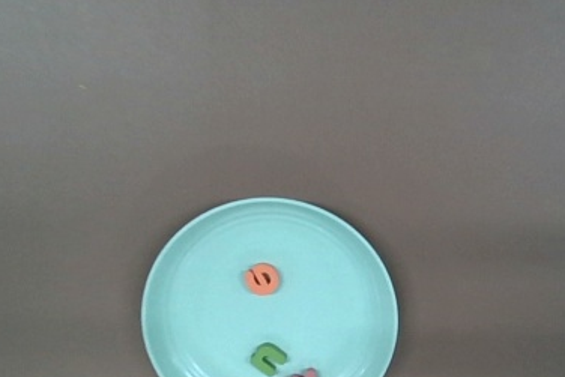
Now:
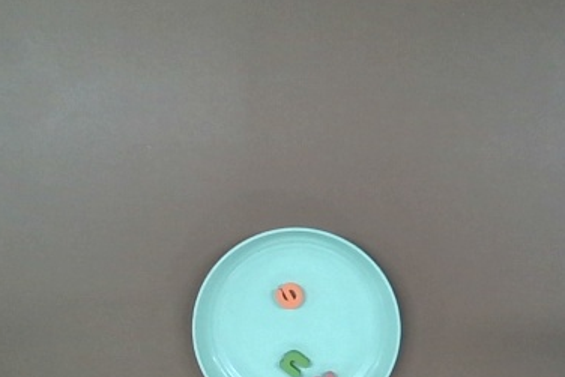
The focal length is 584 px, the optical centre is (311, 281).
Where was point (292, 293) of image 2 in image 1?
[265, 276]
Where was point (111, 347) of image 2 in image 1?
[47, 336]
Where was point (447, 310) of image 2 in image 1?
[455, 297]
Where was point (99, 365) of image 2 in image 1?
[34, 356]
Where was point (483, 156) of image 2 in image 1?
[511, 107]
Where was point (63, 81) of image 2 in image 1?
out of view
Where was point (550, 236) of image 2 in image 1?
out of view
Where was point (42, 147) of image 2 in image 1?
out of view
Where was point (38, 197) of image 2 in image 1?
out of view
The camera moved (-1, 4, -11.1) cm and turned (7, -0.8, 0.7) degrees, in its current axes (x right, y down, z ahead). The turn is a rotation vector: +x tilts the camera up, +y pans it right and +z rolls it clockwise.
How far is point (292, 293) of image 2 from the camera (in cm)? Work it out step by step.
Match in image 1: (265, 276)
Lens distortion: small
Corrected for the turn = (265, 276) rotated by (-7, 0.8, -0.7) degrees = (273, 348)
Parallax in y = 348 - 293 = 55 px
Pixels from centre = 348 - 281 = 67 px
Depth = (focal length × move down - pixels from centre × move ahead) / parallax = (584 × 4 - 67 × (-11.1)) / 55 = (2336 - (-743.7)) / 55 = 3079.7 / 55 = 56.0 cm
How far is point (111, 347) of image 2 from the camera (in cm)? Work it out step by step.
Match in image 1: (47, 336)
Lens distortion: small
Corrected for the turn = (47, 336) rotated by (-7, 0.8, -0.7) degrees = (53, 412)
Parallax in y = 412 - 347 = 65 px
Pixels from centre = 412 - 281 = 131 px
Depth = (focal length × move down - pixels from centre × move ahead) / parallax = (584 × 4 - 131 × (-11.1)) / 65 = (2336 - (-1454.1)) / 65 = 3790.1 / 65 = 58.3 cm
